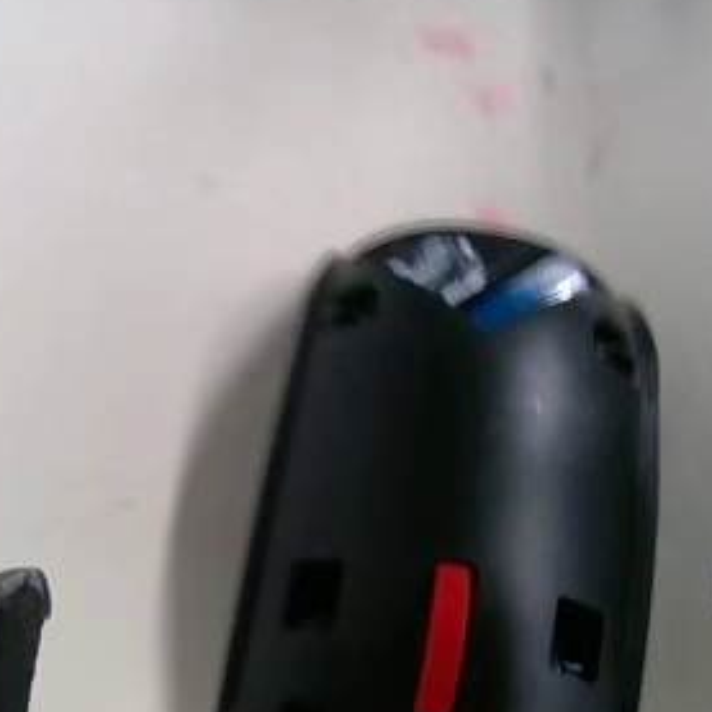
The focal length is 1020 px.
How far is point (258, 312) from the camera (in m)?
0.199
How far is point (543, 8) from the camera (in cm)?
24.7
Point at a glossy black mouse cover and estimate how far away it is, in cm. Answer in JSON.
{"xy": [440, 623], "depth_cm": 14.3}
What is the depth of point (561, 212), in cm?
21.3
